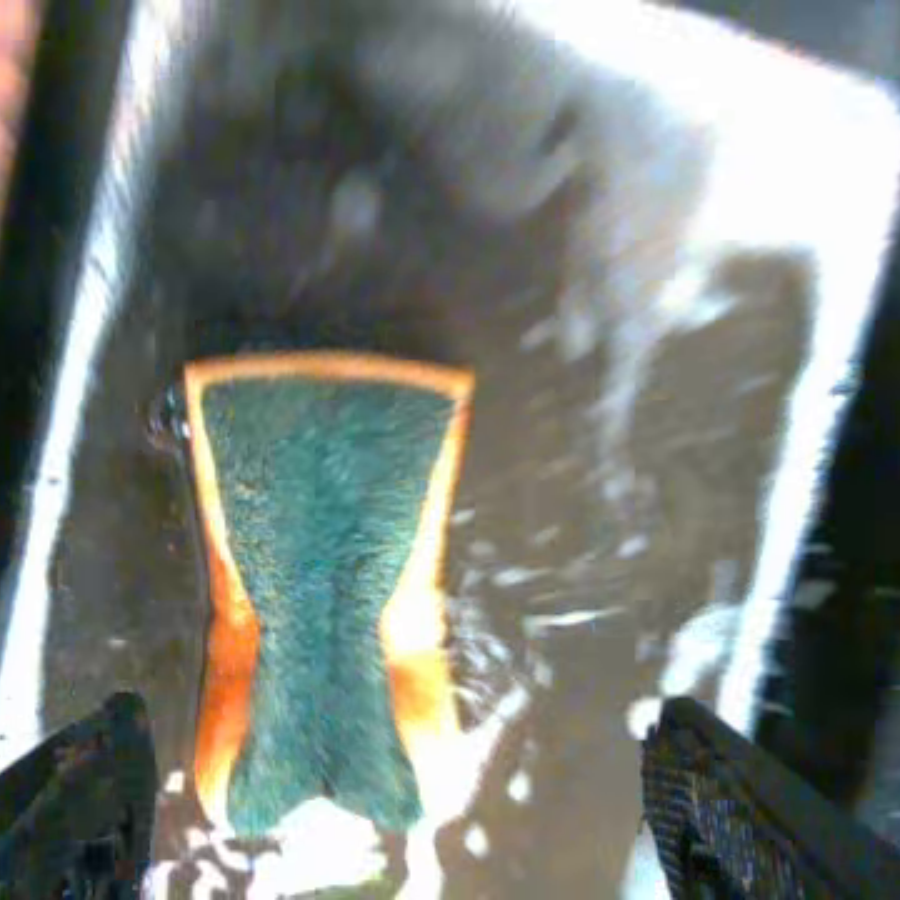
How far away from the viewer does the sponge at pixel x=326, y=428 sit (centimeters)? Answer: 14.4cm
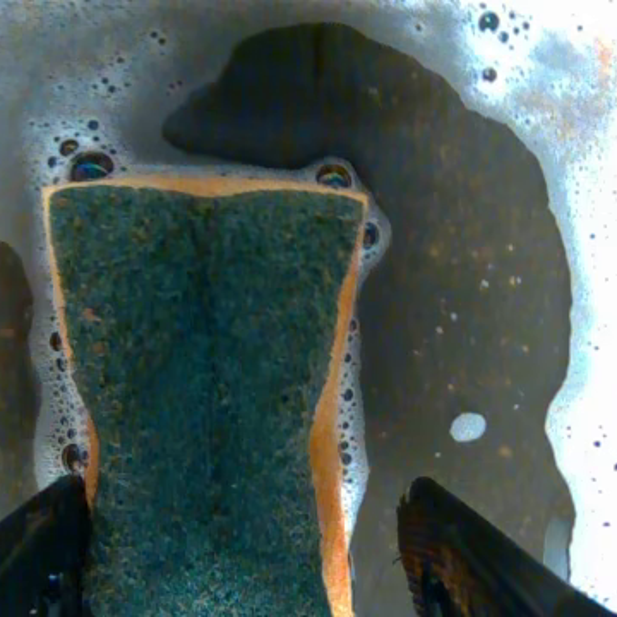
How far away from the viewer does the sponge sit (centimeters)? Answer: 8.1cm
